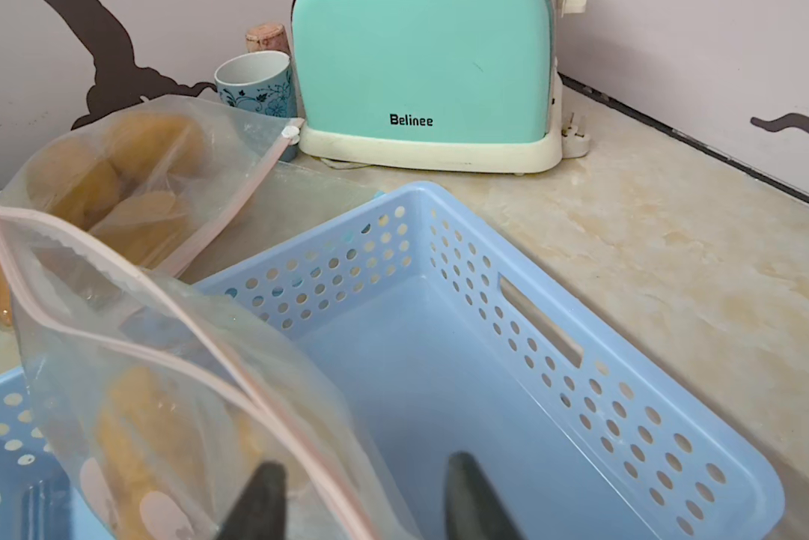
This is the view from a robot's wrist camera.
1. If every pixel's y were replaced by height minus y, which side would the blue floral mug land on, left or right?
left
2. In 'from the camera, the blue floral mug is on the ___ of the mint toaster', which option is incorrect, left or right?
right
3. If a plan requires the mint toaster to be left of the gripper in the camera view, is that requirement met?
no
